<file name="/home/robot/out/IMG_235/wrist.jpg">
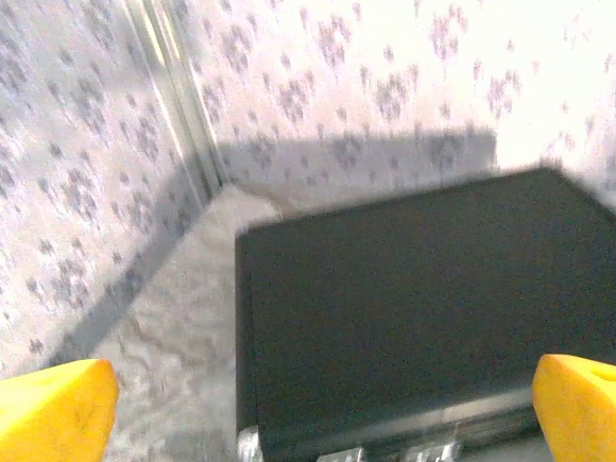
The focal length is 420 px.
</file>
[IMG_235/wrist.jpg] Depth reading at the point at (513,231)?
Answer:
0.304m
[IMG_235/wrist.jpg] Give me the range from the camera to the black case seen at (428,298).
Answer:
0.267m
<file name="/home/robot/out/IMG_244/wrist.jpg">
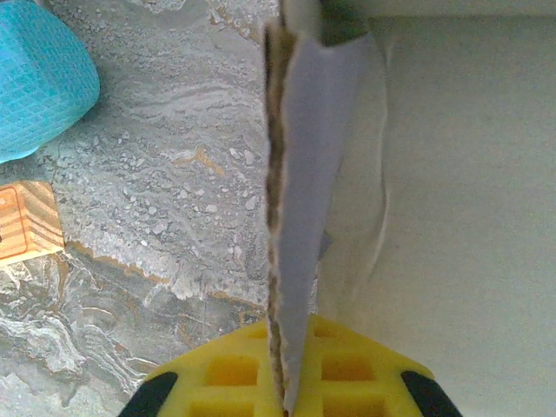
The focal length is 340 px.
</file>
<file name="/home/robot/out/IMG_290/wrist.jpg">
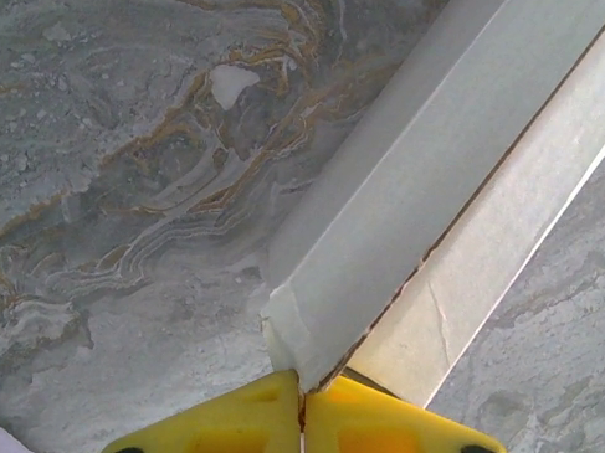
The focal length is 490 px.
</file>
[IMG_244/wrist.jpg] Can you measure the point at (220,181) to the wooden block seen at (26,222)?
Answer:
0.076m
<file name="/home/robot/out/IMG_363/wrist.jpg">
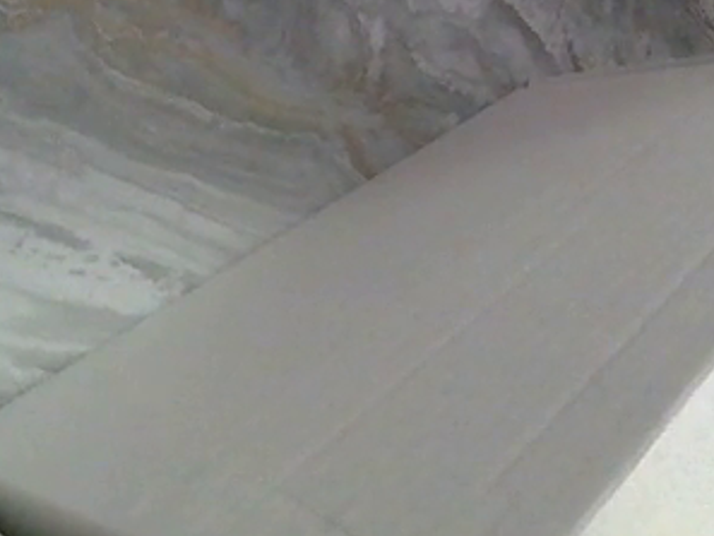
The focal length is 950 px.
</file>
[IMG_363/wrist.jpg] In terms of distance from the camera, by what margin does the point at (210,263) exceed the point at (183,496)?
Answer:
0.088m
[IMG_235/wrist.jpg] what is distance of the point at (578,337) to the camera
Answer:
0.228m
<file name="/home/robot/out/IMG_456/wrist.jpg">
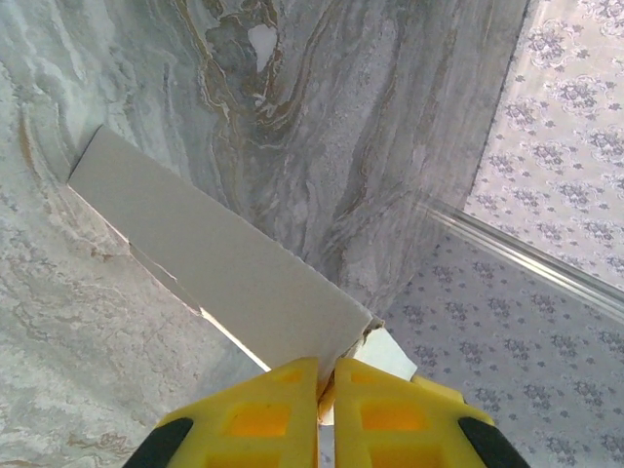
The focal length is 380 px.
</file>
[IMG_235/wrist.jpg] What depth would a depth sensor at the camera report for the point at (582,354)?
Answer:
0.220m
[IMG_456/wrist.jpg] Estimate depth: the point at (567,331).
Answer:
0.735m
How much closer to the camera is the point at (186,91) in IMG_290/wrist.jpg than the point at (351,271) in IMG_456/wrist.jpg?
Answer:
0.241m
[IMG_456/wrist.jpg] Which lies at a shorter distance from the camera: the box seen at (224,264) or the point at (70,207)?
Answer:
the box seen at (224,264)
